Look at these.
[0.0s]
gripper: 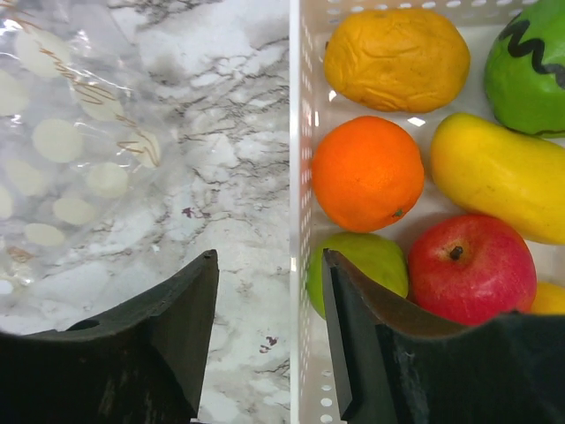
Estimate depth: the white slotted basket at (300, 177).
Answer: 20.2cm
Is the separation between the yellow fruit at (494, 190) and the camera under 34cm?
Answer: yep
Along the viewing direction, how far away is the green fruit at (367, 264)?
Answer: 22.1cm
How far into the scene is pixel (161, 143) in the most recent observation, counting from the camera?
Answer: 29.0cm
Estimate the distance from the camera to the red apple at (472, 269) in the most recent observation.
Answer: 20.4cm
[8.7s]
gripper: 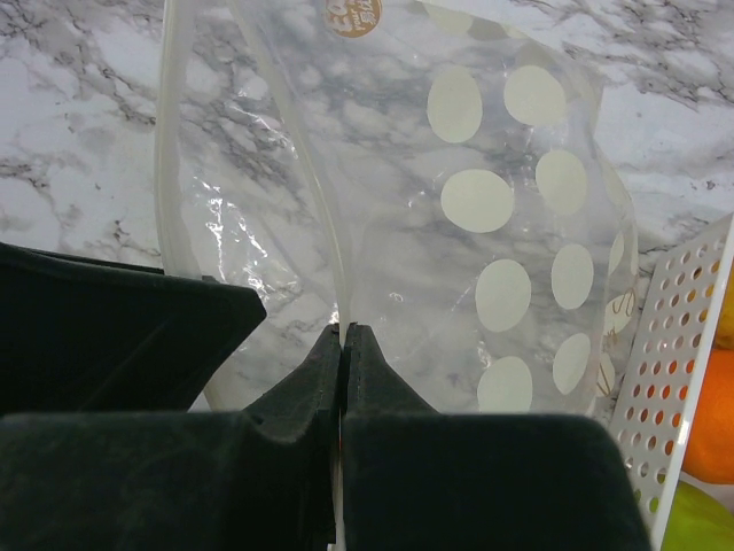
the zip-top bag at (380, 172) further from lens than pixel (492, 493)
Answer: yep
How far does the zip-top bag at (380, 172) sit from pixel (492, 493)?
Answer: 31.7cm
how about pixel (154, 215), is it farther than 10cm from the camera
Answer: yep
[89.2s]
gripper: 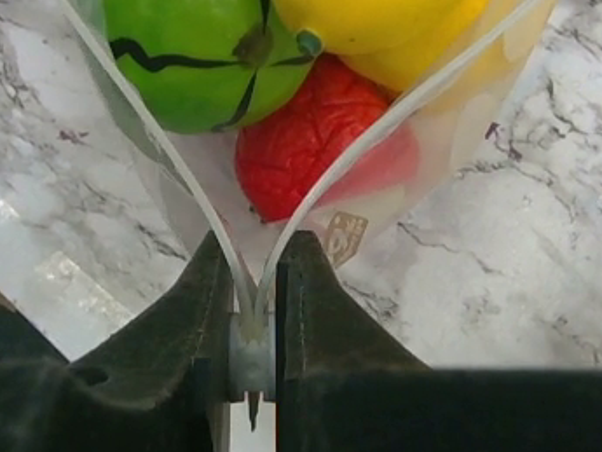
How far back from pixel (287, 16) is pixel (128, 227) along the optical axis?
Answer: 16.5cm
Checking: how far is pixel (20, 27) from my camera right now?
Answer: 33.6cm
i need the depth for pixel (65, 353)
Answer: 32.1cm
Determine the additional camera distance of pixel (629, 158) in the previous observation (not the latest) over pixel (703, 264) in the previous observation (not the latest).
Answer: 8.0cm
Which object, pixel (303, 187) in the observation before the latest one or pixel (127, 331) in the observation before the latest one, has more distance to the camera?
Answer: pixel (303, 187) in the observation before the latest one
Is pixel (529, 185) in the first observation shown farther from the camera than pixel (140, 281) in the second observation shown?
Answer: yep
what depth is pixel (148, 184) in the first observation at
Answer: 29.8cm
